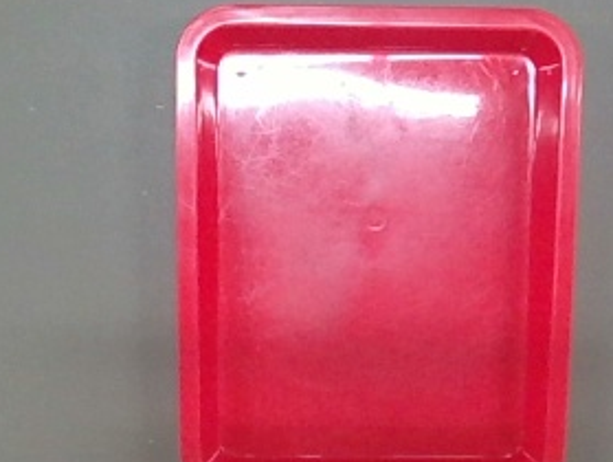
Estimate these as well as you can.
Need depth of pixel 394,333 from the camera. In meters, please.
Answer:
0.595 meters.
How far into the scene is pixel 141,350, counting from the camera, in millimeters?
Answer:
600 millimeters.
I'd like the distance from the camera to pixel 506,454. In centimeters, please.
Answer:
59.8 centimeters.
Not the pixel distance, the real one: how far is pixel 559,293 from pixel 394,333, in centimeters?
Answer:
11.6 centimeters.
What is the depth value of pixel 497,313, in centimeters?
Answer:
59.3 centimeters.
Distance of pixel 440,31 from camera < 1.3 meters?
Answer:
Yes.
